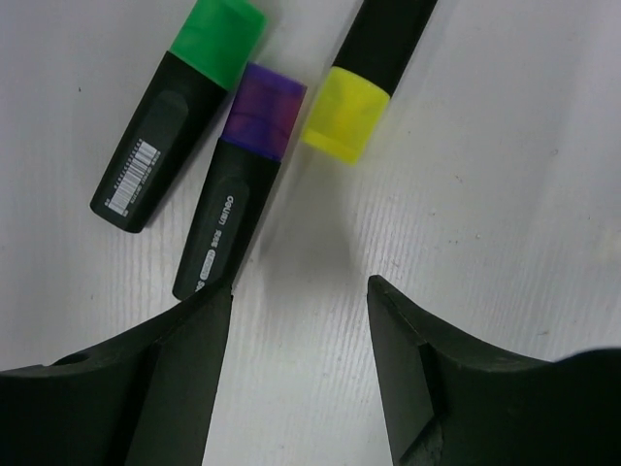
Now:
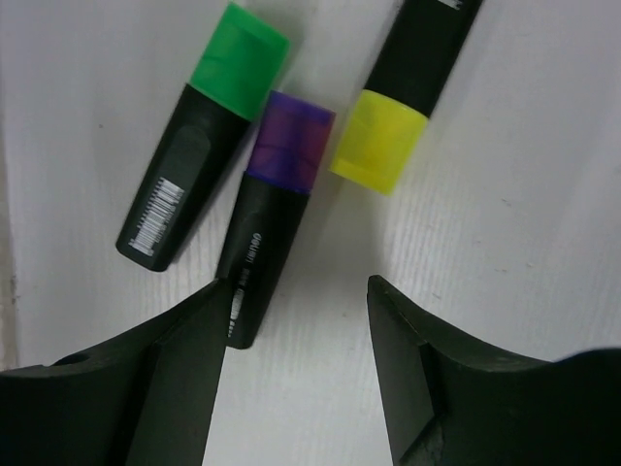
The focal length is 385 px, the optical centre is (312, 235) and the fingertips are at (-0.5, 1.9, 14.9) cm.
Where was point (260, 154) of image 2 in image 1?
[236, 122]
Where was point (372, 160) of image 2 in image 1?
[340, 132]
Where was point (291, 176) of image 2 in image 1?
[264, 143]
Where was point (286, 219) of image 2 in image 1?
[258, 183]
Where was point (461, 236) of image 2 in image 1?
[418, 208]
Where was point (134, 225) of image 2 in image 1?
[111, 186]
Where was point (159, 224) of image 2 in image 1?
[135, 185]
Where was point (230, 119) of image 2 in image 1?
[209, 87]
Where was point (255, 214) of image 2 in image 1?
[230, 178]
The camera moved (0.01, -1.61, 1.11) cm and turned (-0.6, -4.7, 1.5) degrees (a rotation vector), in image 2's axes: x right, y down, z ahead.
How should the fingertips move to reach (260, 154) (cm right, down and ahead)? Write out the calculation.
In image 1: (236, 122)
Lens distortion: small
Without the rotation = (236, 122) rotated by (0.6, 4.7, -1.5) degrees = (265, 121)
Shift in y = 121 - 154 = -33 px
Pixels from centre = 121 - 235 = -114 px
Depth = (focal length · move down - pixels from centre · move ahead) / shift = (385 · (-1.61) - (-114) · 1.11) / (-33) = (-619.85 - (-126.54)) / (-33) = -493.31 / (-33) = 14.9 cm
Right of the camera = (x - centre x) · depth / focal length = (260 - 312) · 14.9 / 385 = -2.0 cm
Down from the camera = (y - centre y) · depth / focal length = (154 - 235) · 14.9 / 385 = -3.1 cm
Offset = (right, down, depth) - fingertips = (-2.0, -3.1, 14.9) - (-0.5, 1.9, 14.9) = (-1.5, -5.0, 0.0) cm
Between the fingers? no
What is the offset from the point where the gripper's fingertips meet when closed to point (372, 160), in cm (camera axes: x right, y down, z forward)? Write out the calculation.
In image 1: (340, 132)
Lens distortion: small
Without the rotation = (340, 132) rotated by (0.6, 4.7, -1.5) degrees = (369, 126)
Shift in y = 126 - 160 = -34 px
Pixels from centre = 126 - 235 = -109 px
Depth = (focal length · move down - pixels from centre · move ahead) / shift = (385 · (-1.61) - (-109) · 1.11) / (-34) = (-619.85 - (-120.99)) / (-34) = -498.86 / (-34) = 14.7 cm
Right of the camera = (x - centre x) · depth / focal length = (372 - 312) · 14.7 / 385 = 2.3 cm
Down from the camera = (y - centre y) · depth / focal length = (160 - 235) · 14.7 / 385 = -2.9 cm
Offset = (right, down, depth) - fingertips = (2.3, -2.9, 14.7) - (-0.5, 1.9, 14.9) = (2.8, -4.8, -0.2) cm
Between the fingers? no
